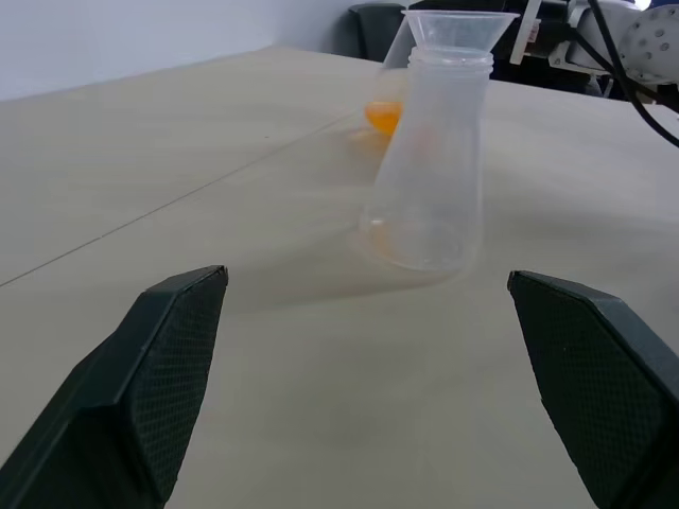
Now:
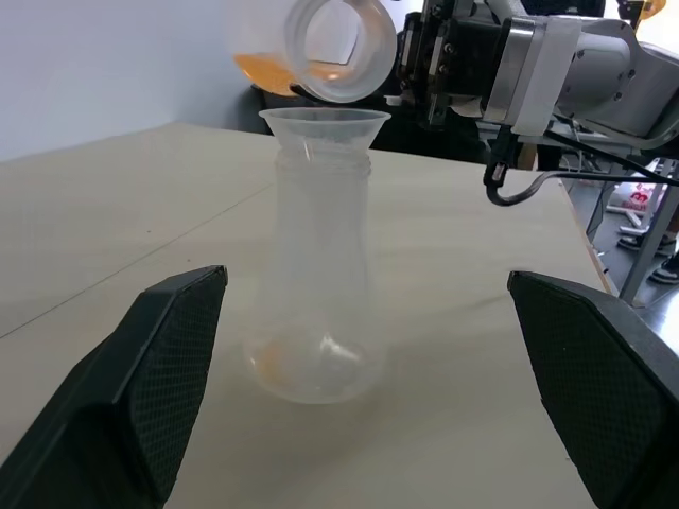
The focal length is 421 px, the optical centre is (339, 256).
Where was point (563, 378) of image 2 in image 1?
on the gripper
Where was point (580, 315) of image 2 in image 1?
on the gripper
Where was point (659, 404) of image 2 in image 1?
on the gripper
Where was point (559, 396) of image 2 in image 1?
on the gripper
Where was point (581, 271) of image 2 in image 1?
out of view
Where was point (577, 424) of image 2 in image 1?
on the gripper
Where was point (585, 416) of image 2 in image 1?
on the gripper
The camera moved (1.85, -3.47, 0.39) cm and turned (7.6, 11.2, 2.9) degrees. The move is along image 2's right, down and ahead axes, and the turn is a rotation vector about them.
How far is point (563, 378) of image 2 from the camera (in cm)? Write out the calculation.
In image 1: it moves with the camera, so can't triangulate
Estimated depth ≈ 7.7 cm
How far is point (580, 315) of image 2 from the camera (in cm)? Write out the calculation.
In image 1: it moves with the camera, so can't triangulate
Estimated depth ≈ 7.3 cm
